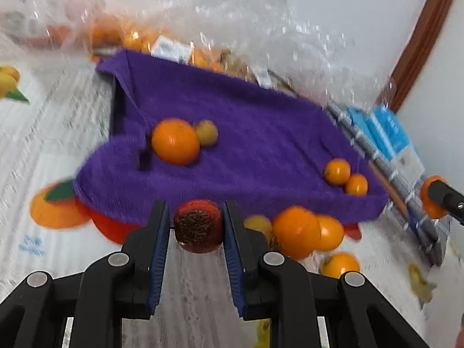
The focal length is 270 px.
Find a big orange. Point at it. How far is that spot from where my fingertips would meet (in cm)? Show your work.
Where the fingertips would meet: at (194, 209), depth ~ 13.1 cm
Big orange: at (175, 142), depth ~ 21.6 cm
Forward = object depth - fingertip depth = 21.6 - 13.1 = 8.5 cm
Right of the fingertips ~ -1.5 cm
Down from the fingertips ~ -3.2 cm
Straight-line distance = sqrt(forward**2 + right**2 + down**2) = sqrt(8.5**2 + (-1.5)**2 + (-3.2)**2) = 9.2 cm
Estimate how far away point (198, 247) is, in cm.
10.9
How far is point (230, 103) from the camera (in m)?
0.370
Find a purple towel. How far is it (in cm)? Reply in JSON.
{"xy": [278, 140], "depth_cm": 33.7}
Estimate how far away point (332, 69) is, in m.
0.550
